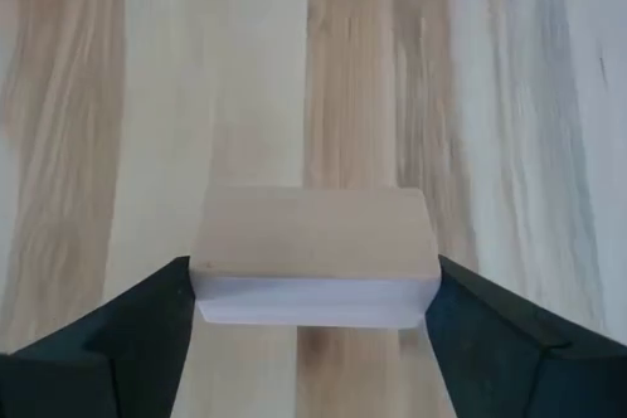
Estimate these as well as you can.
Check whether the width of the wooden block at (314, 254) is under 7 cm.
[1] Yes
[2] No
[1]

Where along the depth axis is the wooden block at (314, 254), counting from the camera?
[1] 10.5 cm
[2] 21.1 cm
[1]

Report the longest visible dimension of the wooden block at (314, 254).
[1] 10.2 cm
[2] 6.2 cm
[2]

